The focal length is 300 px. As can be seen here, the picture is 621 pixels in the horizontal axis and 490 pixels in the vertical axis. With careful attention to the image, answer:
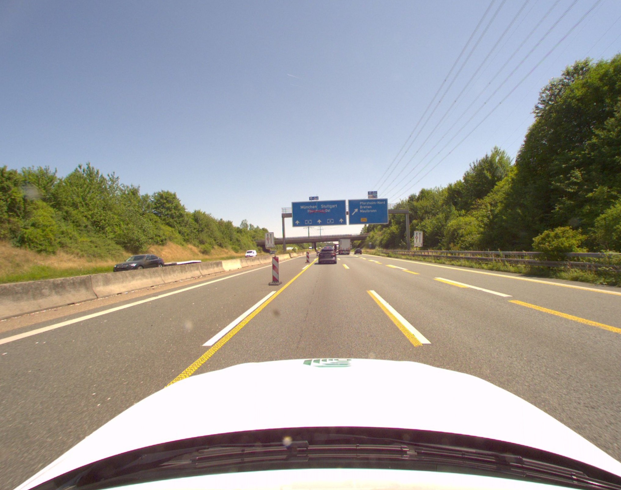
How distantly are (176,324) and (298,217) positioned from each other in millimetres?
44981

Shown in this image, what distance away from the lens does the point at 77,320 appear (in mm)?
6763

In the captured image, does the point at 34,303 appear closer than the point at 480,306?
No

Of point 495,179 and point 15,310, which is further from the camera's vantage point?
point 495,179

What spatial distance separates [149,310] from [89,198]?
46271mm

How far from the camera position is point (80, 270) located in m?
30.9

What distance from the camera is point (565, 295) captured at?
876 centimetres

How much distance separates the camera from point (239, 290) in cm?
1135

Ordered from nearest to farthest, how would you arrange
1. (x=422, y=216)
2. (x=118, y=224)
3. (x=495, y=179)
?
(x=495, y=179)
(x=118, y=224)
(x=422, y=216)

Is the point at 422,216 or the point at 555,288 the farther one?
the point at 422,216

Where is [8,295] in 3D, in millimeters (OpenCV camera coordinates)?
(-7272, 1201, 7501)

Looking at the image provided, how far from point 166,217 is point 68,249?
3327cm

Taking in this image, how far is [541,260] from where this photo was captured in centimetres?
1477

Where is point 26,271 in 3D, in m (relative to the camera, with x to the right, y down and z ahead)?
(-25.15, 2.32, 27.54)

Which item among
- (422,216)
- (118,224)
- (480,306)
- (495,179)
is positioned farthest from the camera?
(422,216)

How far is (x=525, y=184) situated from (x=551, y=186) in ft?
20.7

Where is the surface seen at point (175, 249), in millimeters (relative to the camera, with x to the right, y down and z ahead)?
(-28543, 945, 64516)

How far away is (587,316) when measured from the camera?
239 inches

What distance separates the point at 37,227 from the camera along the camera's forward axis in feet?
113

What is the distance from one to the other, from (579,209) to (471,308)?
1827 centimetres

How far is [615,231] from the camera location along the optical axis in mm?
13502

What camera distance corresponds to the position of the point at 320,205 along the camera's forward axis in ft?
166

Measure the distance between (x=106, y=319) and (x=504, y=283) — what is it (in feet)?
44.7
